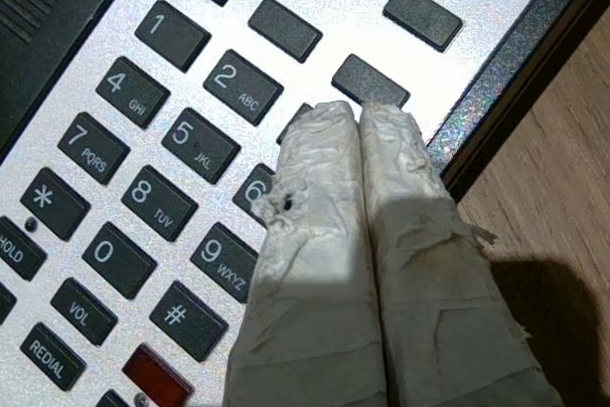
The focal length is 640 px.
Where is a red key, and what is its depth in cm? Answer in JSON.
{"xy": [145, 369], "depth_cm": 13.6}
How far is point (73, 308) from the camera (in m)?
0.141
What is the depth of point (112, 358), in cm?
13.8
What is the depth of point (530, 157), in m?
0.168
